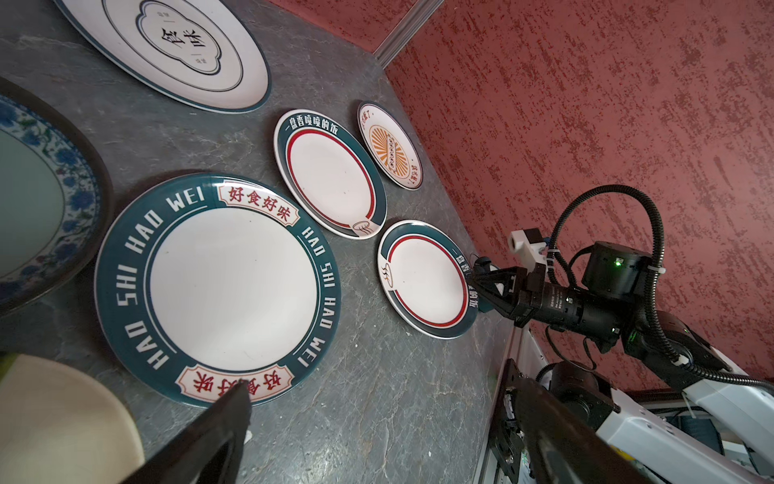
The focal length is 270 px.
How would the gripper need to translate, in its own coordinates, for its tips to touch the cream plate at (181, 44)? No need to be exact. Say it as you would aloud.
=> left: twenty centimetres, then up: thirteen centimetres, then forward: twenty-seven centimetres
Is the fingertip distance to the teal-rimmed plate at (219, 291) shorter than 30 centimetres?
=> yes
